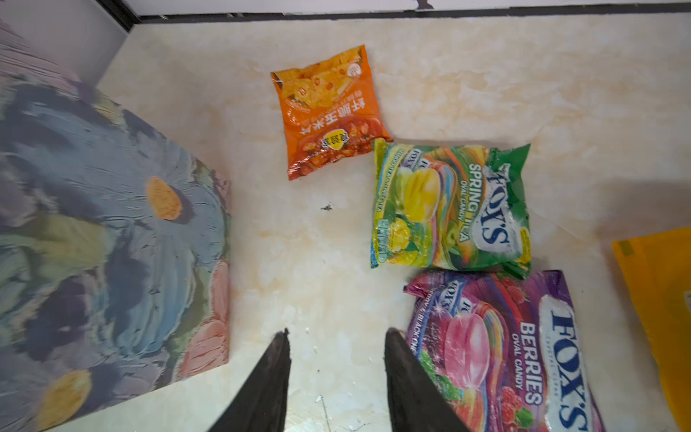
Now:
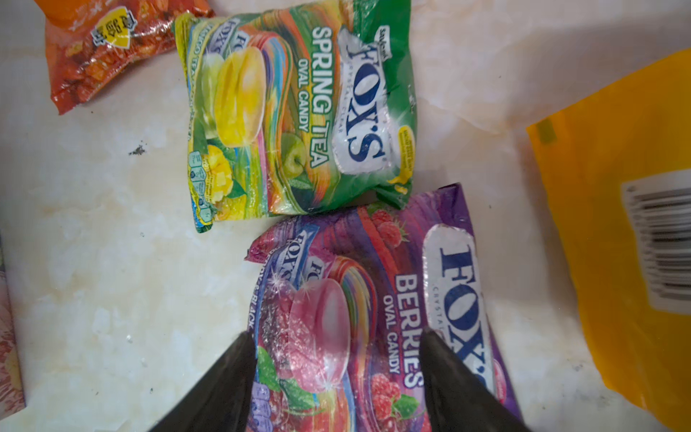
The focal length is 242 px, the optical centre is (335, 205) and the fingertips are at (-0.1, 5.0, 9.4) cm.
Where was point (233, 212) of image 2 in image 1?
[403, 260]
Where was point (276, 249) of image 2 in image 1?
[436, 289]
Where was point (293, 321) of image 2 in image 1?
[449, 336]
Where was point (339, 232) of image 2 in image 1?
[480, 286]
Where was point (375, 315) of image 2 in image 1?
[507, 344]
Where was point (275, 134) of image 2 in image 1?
[444, 220]
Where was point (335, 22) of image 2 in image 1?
[481, 161]
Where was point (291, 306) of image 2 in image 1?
[448, 327]
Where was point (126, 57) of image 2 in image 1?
[335, 154]
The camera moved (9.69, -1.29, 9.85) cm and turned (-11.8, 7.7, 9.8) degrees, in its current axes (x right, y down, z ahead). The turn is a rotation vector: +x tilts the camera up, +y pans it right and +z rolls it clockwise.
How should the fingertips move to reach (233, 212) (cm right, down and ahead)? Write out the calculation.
Same point in image 1: (403, 260)
Lens distortion: small
Without the rotation = (403, 260) rotated by (11.8, -7.7, -9.8) degrees = (372, 200)
Parallax in x = 372 - 233 = 139 px
Pixels from centre = 372 - 335 = 37 px
Depth = (focal length × move right - pixels from centre × move ahead) / parallax = (242 × 9.69 - 37 × 9.85) / 139 = (2344.98 - 364.45) / 139 = 1980.53 / 139 = 14.2 cm
Right of the camera = (x - centre x) × depth / focal length = (233 - 335) × 14.2 / 242 = -6.0 cm
Down from the camera = (y - centre y) × depth / focal length = (212 - 205) × 14.2 / 242 = 0.4 cm
From the fingertips = (right, down, depth) - fingertips = (-6.0, 0.4, 14.2) - (-0.1, 5.0, 9.4) = (-5.9, -4.6, 4.8) cm
Would closing now pinch that exact spot? no
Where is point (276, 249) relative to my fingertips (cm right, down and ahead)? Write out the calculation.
Same point in image 1: (436, 289)
Lens distortion: small
Without the rotation = (436, 289) rotated by (11.8, -7.7, -9.8) degrees = (404, 220)
Parallax in x = 404 - 276 = 128 px
Pixels from centre = 404 - 335 = 69 px
Depth = (focal length × move right - pixels from centre × move ahead) / parallax = (242 × 9.69 - 69 × 9.85) / 128 = (2344.98 - 679.65) / 128 = 1665.33 / 128 = 13.0 cm
Right of the camera = (x - centre x) × depth / focal length = (276 - 335) × 13.0 / 242 = -3.2 cm
Down from the camera = (y - centre y) × depth / focal length = (249 - 205) × 13.0 / 242 = 2.4 cm
From the fingertips = (right, down, depth) - fingertips = (-3.2, 2.4, 13.0) - (-0.1, 5.0, 9.4) = (-3.1, -2.6, 3.6) cm
Would closing now pinch that exact spot? no
